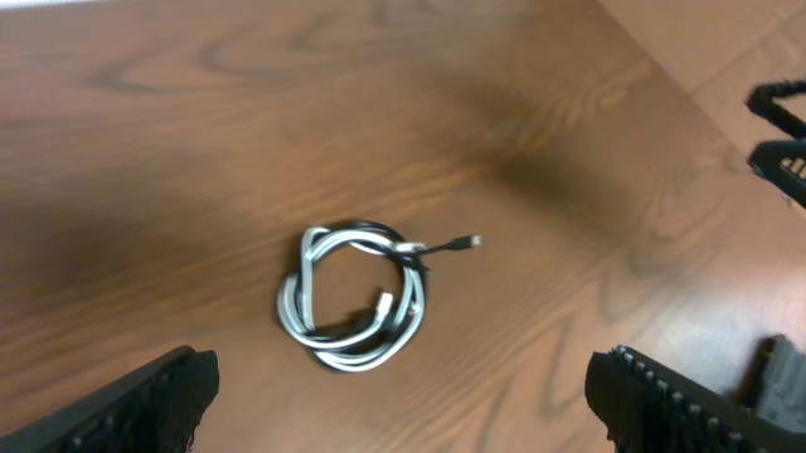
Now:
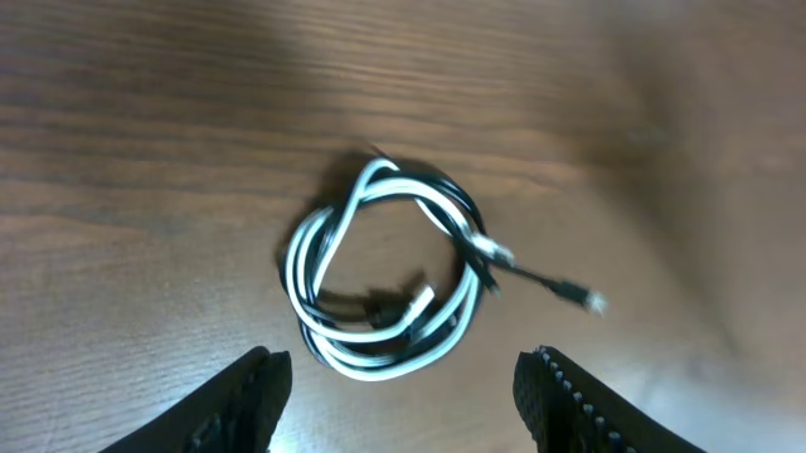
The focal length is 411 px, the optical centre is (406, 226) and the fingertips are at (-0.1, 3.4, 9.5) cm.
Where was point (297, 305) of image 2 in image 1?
[299, 338]
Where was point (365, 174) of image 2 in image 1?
[306, 242]
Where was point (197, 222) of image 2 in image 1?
[215, 320]
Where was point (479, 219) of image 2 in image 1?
[397, 235]
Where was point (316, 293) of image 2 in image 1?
[311, 329]
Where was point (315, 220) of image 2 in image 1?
[286, 285]
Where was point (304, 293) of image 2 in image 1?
[300, 330]
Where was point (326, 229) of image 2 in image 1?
[297, 287]
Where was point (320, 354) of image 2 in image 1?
[330, 365]
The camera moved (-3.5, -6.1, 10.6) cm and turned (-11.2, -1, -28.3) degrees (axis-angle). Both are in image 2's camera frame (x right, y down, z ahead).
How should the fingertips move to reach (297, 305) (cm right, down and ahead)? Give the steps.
Same point in image 1: (299, 338)
Lens distortion: small
With the camera's turn undone = (299, 338) rotated by (11.2, 1, 28.3) degrees = (288, 198)
Parallax in y = 198 - 305 = -107 px
Pixels from centre = 198 - 226 = -28 px
Depth = (focal length * move down - pixels from centre * move ahead) / parallax = (411 * (-6.1) - (-28) * 10.6) / (-107) = (-2507.1 - (-296.8)) / (-107) = -2210.3 / (-107) = 20.7 cm
Right of the camera = (x - centre x) * depth / focal length = (297 - 406) * 20.7 / 411 = -5.5 cm
Down from the camera = (y - centre y) * depth / focal length = (305 - 226) * 20.7 / 411 = 4.0 cm
Offset = (right, down, depth) - fingertips = (-5.5, 4.0, 20.7) - (-0.1, 3.4, 9.5) = (-5.4, 0.6, 11.2) cm
If I closed now, would that point be between the fingertips? no
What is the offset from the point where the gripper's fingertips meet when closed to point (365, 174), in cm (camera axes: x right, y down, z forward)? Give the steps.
Same point in image 1: (306, 242)
Lens distortion: small
With the camera's turn undone = (306, 242) rotated by (11.2, 1, 28.3) degrees = (335, 116)
Parallax in y = 116 - 174 = -58 px
Pixels from centre = 116 - 226 = -110 px
Depth = (focal length * move down - pixels from centre * move ahead) / parallax = (411 * (-6.1) - (-110) * 10.6) / (-58) = (-2507.1 - (-1166)) / (-58) = -1341.1 / (-58) = 23.1 cm
Right of the camera = (x - centre x) * depth / focal length = (365 - 406) * 23.1 / 411 = -2.3 cm
Down from the camera = (y - centre y) * depth / focal length = (174 - 226) * 23.1 / 411 = -2.9 cm
Offset = (right, down, depth) - fingertips = (-2.3, -2.9, 23.1) - (-0.1, 3.4, 9.5) = (-2.2, -6.3, 13.6) cm
If I closed now, would that point be between the fingertips? no
